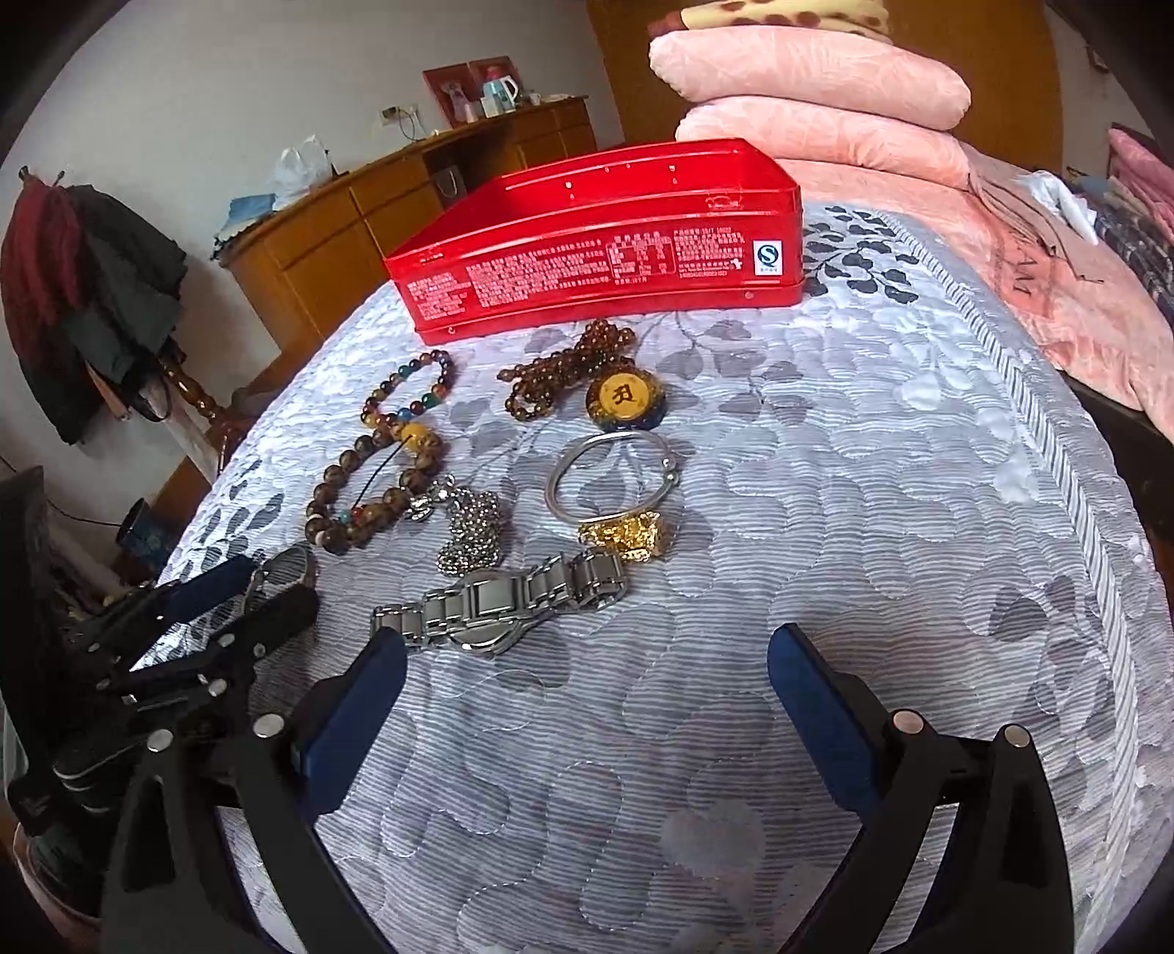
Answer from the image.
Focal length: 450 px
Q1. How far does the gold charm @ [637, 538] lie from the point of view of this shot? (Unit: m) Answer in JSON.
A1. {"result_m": 0.142}

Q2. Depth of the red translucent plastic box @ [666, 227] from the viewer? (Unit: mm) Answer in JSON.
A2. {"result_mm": 195}

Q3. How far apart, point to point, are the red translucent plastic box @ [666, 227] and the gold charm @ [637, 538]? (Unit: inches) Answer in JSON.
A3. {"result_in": 6.3}

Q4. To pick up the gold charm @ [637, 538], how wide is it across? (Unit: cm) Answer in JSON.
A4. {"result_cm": 1.5}

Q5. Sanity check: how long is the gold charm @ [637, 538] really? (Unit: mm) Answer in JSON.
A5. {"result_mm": 24}

